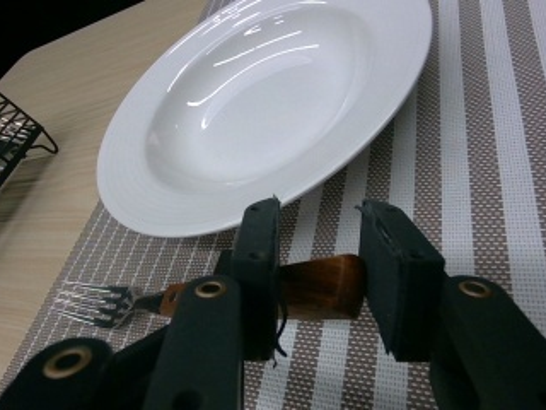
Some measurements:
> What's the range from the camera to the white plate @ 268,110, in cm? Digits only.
24
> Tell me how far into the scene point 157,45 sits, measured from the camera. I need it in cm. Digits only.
42
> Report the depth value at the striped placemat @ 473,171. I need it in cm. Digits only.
16
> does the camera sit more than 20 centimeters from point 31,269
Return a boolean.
true
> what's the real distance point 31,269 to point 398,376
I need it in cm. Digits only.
27
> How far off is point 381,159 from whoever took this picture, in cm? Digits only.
18
